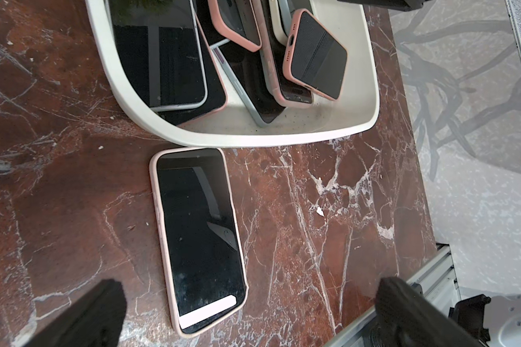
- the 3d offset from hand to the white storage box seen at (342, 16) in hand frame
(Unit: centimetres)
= 14.2 to the right / 6.4 up / 37.9 forward
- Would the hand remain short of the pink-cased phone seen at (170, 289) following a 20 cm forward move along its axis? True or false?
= False
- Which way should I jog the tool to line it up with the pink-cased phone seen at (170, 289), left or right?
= left
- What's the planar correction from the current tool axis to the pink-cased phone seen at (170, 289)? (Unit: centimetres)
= 6.5 to the left / 11.3 down
